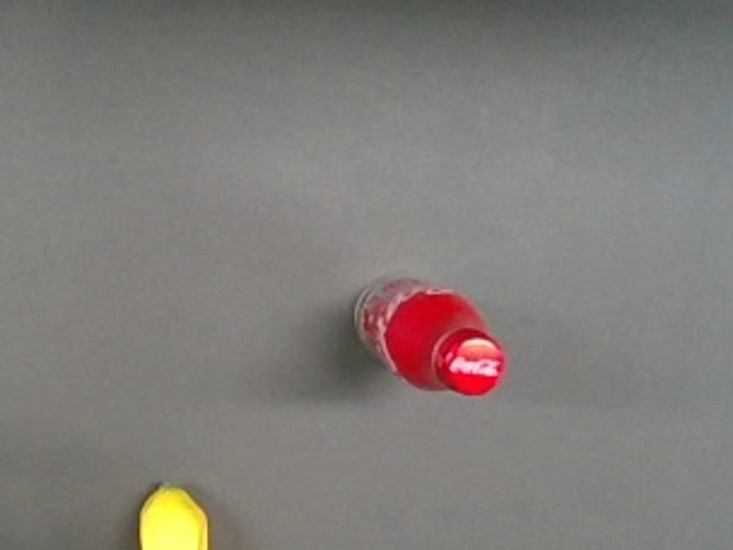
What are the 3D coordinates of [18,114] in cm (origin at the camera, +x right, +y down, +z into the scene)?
(-20.5, -9.5, 55.9)

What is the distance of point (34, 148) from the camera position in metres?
0.562

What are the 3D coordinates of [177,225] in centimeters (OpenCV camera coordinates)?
(-11.5, -3.0, 58.0)

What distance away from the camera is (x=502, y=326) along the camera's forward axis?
2.087ft

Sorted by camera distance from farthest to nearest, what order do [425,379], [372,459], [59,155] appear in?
[372,459], [59,155], [425,379]

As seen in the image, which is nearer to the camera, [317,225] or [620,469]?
[317,225]

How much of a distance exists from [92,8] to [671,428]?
0.446 m

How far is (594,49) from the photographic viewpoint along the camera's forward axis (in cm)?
61.6

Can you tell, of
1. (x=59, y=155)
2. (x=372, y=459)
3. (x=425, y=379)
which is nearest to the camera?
(x=425, y=379)

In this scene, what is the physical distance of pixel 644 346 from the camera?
2.090ft

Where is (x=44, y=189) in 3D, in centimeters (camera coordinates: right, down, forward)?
(-19.3, -5.2, 56.4)

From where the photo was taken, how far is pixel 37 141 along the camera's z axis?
562 millimetres

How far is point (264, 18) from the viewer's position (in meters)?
0.581

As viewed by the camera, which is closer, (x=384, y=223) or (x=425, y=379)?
(x=425, y=379)

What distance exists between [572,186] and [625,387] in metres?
0.134

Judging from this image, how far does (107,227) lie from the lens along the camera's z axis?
0.573 metres

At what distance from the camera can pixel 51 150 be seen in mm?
564

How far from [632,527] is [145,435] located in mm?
328

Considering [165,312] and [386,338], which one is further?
[165,312]

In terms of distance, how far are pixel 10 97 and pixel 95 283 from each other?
0.118 meters

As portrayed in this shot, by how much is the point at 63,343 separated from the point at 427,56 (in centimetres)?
28.1

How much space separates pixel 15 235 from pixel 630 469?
42.1cm

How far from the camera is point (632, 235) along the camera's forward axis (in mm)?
629
